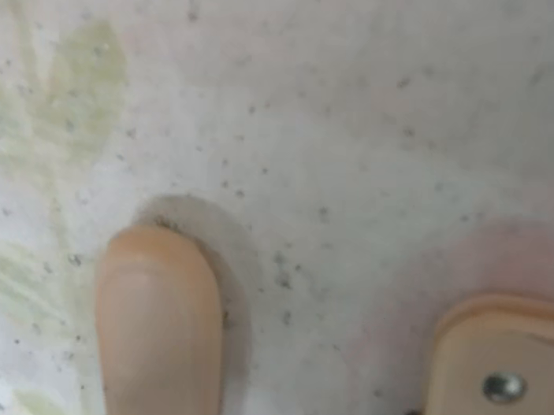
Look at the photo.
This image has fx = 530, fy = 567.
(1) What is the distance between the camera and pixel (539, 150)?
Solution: Roughly 3in
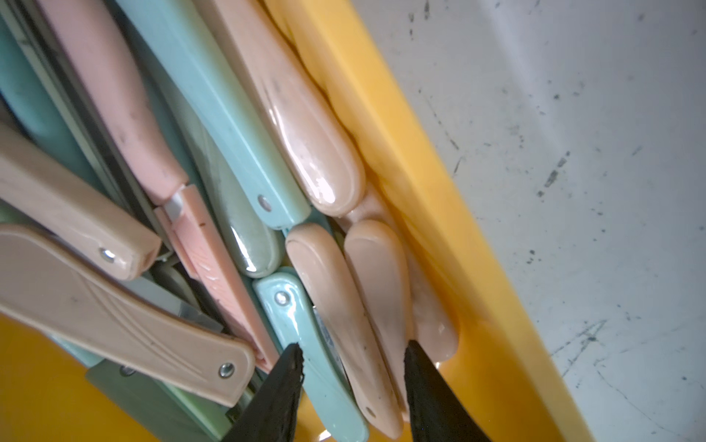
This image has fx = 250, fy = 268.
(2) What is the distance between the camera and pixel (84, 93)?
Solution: Roughly 3in
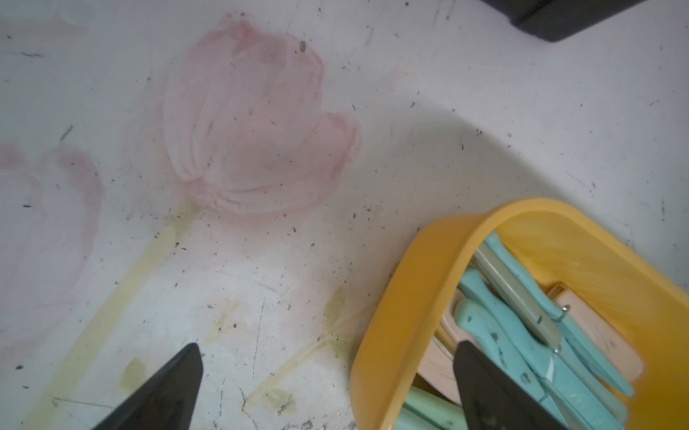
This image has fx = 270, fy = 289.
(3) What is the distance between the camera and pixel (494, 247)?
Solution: Roughly 7in
